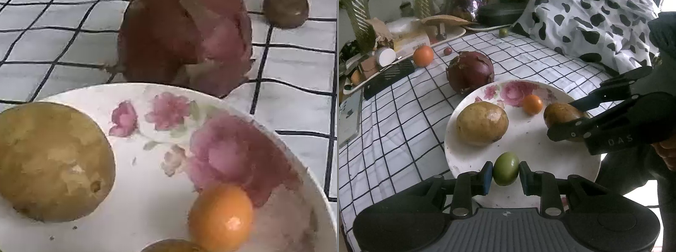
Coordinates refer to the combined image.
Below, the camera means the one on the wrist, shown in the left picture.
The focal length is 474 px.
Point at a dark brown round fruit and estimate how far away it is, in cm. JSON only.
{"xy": [285, 5], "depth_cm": 29.8}
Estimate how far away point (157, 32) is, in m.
0.224
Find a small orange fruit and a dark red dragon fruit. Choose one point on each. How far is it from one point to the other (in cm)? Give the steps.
Small orange fruit: pixel (220, 220), depth ≈ 19.0 cm
Dark red dragon fruit: pixel (185, 36), depth ≈ 22.1 cm
Difference across the image ≈ 8.7 cm
Depth difference = 22.1 − 19.0 = 3.1 cm
Straight-line distance = √(difference across the image² + depth difference²) = √(8.7² + 3.1²) = 9.2 cm
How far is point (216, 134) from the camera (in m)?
0.227
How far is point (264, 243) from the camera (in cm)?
20.1
